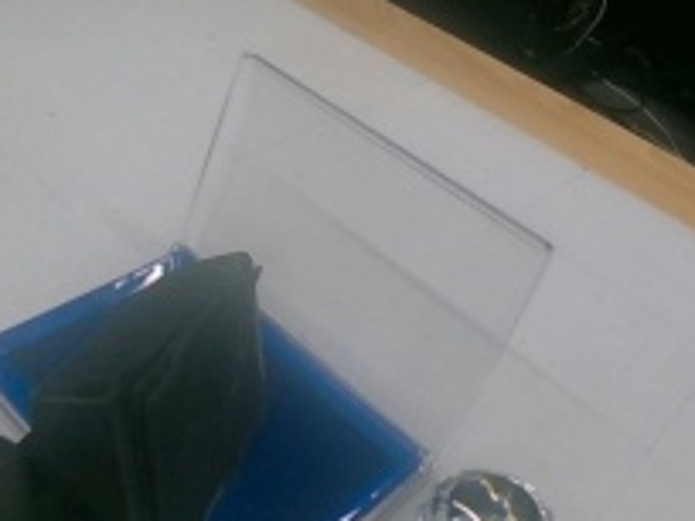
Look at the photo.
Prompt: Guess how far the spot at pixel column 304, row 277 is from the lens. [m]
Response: approximately 0.277 meters

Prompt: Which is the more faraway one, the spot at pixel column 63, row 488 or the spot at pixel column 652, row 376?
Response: the spot at pixel column 652, row 376

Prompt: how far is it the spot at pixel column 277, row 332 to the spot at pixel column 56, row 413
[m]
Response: approximately 0.213 meters

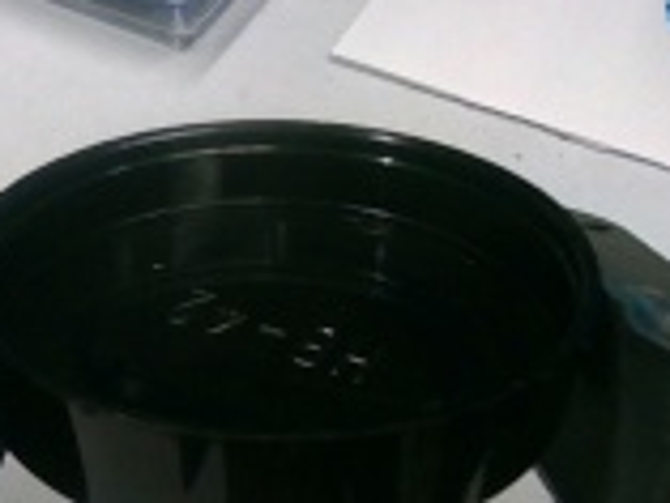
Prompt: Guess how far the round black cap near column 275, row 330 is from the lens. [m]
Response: approximately 0.090 meters

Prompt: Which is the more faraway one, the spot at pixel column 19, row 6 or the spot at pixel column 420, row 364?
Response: the spot at pixel column 19, row 6

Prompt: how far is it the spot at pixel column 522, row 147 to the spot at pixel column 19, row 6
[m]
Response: approximately 0.117 meters

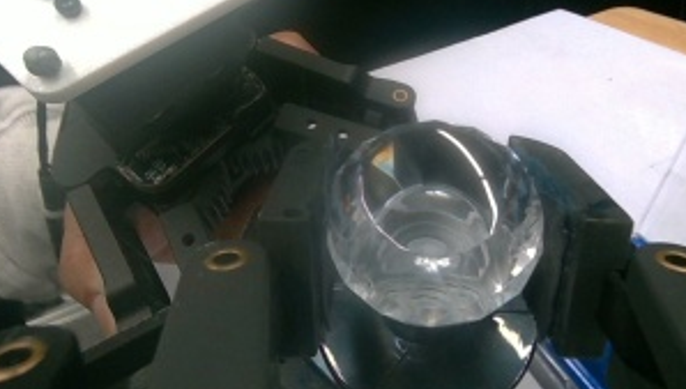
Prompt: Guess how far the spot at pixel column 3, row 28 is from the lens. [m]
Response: approximately 0.096 meters

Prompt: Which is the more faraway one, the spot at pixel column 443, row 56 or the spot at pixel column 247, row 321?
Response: the spot at pixel column 443, row 56

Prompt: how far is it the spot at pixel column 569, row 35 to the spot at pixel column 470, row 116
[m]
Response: approximately 0.187 meters

